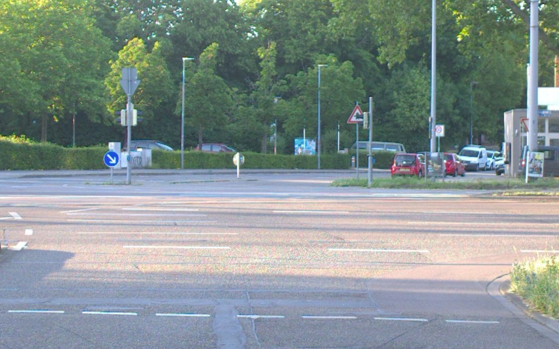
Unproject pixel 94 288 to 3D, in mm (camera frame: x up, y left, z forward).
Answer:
(-1228, 2003, 18452)

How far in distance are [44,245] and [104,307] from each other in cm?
887

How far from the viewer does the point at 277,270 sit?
843 inches

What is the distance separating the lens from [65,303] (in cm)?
1673

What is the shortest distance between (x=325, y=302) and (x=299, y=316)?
4.56 feet

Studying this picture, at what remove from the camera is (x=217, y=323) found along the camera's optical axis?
606 inches

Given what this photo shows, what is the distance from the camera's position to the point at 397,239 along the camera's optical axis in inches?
1085

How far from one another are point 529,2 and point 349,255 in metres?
47.6

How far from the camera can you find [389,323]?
1590 centimetres

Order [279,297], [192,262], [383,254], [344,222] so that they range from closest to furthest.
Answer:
[279,297]
[192,262]
[383,254]
[344,222]

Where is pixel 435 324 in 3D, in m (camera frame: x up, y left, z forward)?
(-1.40, -1.47, 16.07)

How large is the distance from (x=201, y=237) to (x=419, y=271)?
6082 millimetres

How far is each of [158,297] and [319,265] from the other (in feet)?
17.6

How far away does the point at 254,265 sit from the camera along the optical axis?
22235mm

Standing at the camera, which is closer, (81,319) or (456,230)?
(81,319)

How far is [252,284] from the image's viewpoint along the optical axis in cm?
1960

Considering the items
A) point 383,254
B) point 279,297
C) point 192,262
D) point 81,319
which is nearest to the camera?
point 81,319

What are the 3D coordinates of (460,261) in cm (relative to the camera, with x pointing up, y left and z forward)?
(-122, -255, 2411)

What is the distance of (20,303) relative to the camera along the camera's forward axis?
54.2 ft

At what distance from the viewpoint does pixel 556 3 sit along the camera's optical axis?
2893 inches

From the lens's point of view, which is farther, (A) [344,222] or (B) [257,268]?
(A) [344,222]

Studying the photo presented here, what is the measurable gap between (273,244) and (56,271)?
19.4ft
